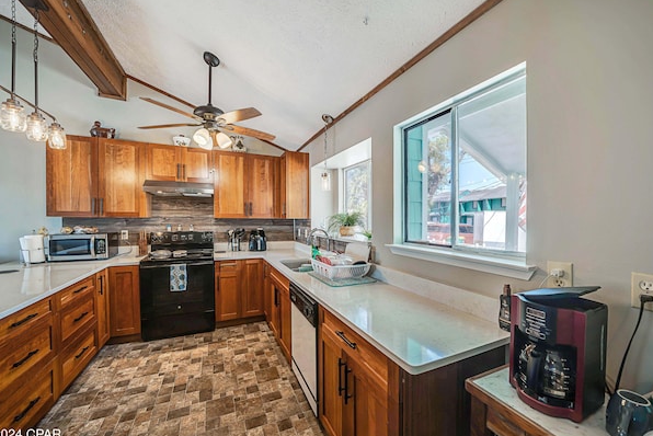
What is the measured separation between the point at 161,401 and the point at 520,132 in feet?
9.39

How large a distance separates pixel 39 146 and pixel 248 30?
2.80 meters

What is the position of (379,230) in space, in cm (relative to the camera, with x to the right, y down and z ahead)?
(42, 10, 199)

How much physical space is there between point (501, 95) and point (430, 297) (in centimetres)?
115

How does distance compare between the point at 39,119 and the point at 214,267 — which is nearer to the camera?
the point at 39,119

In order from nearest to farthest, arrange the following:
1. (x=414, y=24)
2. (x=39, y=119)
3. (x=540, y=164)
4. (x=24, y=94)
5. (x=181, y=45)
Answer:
(x=540, y=164) < (x=414, y=24) < (x=39, y=119) < (x=181, y=45) < (x=24, y=94)

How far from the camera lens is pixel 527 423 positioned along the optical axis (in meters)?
0.68

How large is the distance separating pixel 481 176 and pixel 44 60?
4.55m

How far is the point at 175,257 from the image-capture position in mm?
3055

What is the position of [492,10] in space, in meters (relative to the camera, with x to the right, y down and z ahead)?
(0.76, -0.95, 1.18)

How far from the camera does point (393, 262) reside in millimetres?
1850

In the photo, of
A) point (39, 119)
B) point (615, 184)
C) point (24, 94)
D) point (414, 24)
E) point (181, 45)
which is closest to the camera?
point (615, 184)

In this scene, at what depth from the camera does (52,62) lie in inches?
119

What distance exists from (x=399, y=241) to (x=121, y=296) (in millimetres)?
2973

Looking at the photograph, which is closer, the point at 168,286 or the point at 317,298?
the point at 317,298

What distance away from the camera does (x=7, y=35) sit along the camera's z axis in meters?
2.76

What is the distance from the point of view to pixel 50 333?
1.86m

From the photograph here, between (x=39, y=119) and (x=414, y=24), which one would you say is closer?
(x=414, y=24)

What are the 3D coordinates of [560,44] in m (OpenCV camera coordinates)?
(0.88, -0.65, 0.96)

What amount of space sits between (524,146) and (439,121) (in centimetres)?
56

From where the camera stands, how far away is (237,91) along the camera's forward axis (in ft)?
9.23

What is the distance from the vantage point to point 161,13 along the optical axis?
6.74ft

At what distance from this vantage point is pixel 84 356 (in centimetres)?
231
